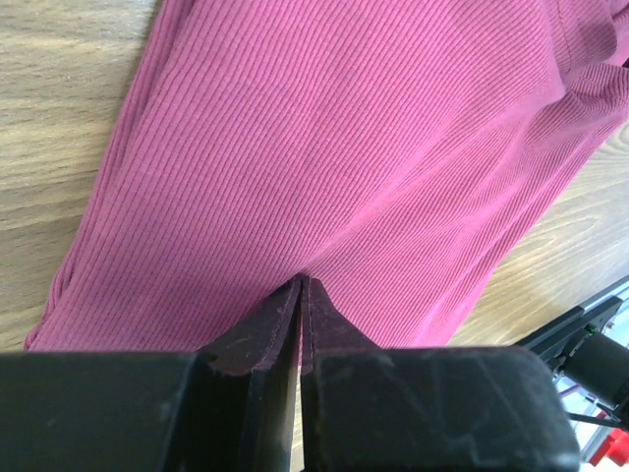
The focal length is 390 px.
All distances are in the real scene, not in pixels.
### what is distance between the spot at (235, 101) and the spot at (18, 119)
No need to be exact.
5 cm

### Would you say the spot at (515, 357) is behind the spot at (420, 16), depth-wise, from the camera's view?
No

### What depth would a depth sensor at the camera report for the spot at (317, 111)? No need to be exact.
11 cm

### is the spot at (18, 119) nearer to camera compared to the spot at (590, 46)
Yes

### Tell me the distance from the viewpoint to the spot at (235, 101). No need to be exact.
10 cm

